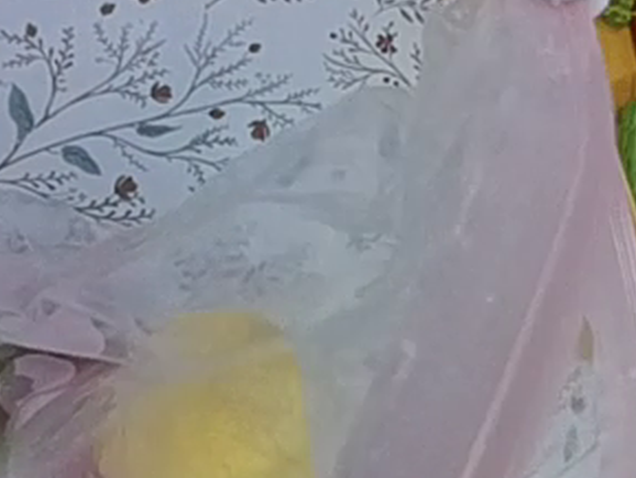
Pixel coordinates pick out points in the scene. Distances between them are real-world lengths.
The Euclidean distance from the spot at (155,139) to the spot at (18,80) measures 77 mm.
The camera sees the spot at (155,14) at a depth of 384 mm.
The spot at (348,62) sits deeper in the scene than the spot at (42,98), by 63 mm.
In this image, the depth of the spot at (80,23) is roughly 369 mm.
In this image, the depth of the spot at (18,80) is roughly 354 mm.
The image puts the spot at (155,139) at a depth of 375 mm.
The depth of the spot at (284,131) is 397 mm.
